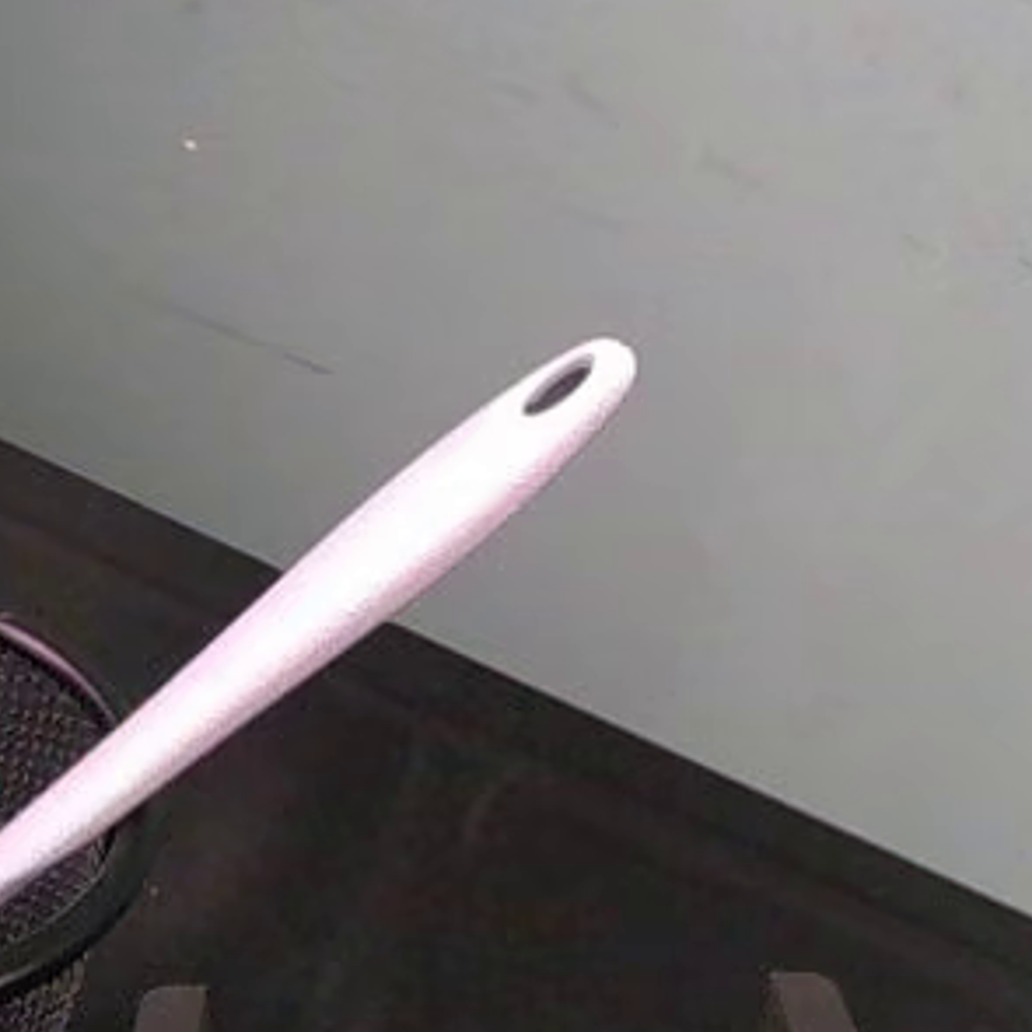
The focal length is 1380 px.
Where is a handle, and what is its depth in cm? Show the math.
Pixel: (421, 522)
Opposite edges: (217, 640), (271, 704)
Size in the image = √((271 - 217)² + (704 - 640)²) = 84 px
Real size ≈ 1.1 cm
Depth = focal length × real size / size in the image = 1380 × 1.1 / 84 = 18.1 cm
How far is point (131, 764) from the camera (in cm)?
18.4
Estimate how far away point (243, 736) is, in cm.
37.8
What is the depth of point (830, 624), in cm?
73.5
